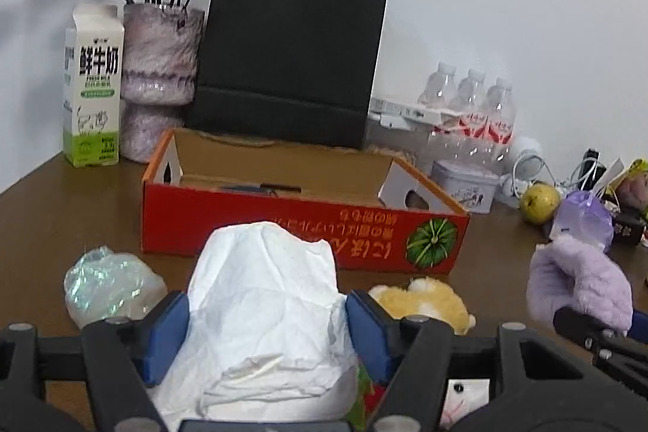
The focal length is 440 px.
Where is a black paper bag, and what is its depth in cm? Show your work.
Pixel: (288, 50)
Edges: (203, 40), (374, 68)
Apparent size = √((374 − 203)² + (68 − 40)²) = 173 px
Actual size ≈ 25.7 cm
Distance = focal length × actual size ÷ apparent size = 440 × 25.7 ÷ 173 = 65.4 cm
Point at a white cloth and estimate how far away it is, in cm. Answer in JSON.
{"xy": [265, 350], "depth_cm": 12.2}
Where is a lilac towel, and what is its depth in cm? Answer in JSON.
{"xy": [569, 273], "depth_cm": 24.1}
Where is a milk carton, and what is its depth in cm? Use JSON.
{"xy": [94, 45], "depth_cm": 56.6}
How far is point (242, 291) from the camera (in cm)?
14.1
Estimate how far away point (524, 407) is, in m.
0.06
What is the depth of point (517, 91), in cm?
76.0
